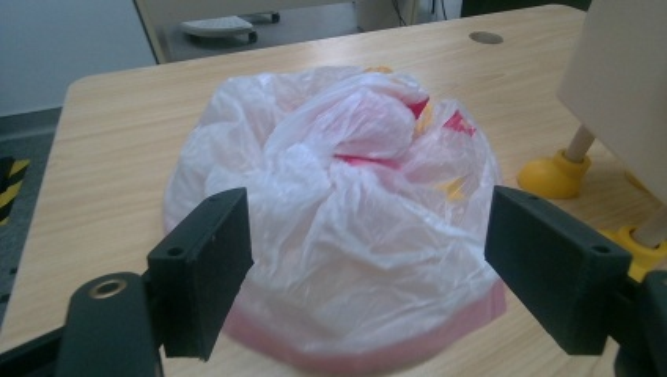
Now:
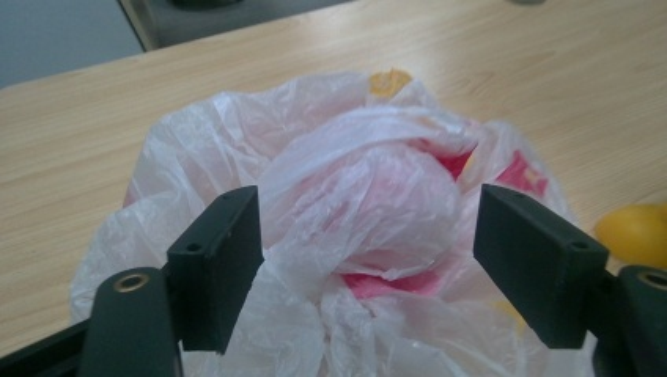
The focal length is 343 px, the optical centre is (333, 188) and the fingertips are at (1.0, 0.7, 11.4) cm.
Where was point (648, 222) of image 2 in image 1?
[548, 166]
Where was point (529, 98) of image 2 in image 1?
[482, 101]
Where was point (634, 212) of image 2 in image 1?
[541, 161]
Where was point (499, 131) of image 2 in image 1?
[447, 100]
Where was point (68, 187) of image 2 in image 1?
[139, 138]
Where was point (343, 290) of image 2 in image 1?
[342, 163]
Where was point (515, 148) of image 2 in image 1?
[456, 109]
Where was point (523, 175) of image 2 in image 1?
[459, 122]
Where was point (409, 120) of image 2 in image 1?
[385, 78]
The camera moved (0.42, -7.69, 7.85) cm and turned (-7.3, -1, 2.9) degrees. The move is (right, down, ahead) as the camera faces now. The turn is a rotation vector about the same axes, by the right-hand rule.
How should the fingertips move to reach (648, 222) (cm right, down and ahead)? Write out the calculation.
In image 1: (548, 166)
Lens distortion: small
Corrected for the turn = (548, 166) rotated by (7.3, 1, -2.9) degrees = (558, 110)
Disparity in y = 110 - 222 = -112 px
Pixels from centre = 110 - 188 = -78 px
Depth = (focal length × move down - pixels from centre × move ahead) / disparity = (343 × (-7.69) - (-78) × 7.85) / (-112) = (-2637.67 - (-612.3)) / (-112) = -2025.37 / (-112) = 18.1 cm
Right of the camera ≈ 16.8 cm
Down from the camera ≈ 1.8 cm
Offset = (right, down, depth) - fingertips = (16.8, 1.8, 18.1) - (1.0, 0.7, 11.4) = (15.8, 1.1, 6.7) cm
Between the fingers? no
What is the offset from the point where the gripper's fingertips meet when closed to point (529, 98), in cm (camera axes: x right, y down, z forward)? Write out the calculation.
In image 1: (482, 101)
Lens distortion: small
Corrected for the turn = (482, 101) rotated by (7.3, 1, -2.9) degrees = (490, 44)
Disparity in y = 44 - 98 = -54 px
Pixels from centre = 44 - 188 = -144 px
Depth = (focal length × move down - pixels from centre × move ahead) / disparity = (343 × (-7.69) - (-144) × 7.85) / (-54) = (-2637.67 - (-1130.4)) / (-54) = -1507.27 / (-54) = 27.9 cm
Right of the camera ≈ 16.0 cm
Down from the camera ≈ -7.5 cm
Offset = (right, down, depth) - fingertips = (16.0, -7.5, 27.9) - (1.0, 0.7, 11.4) = (15.0, -8.2, 16.5) cm
Between the fingers? no
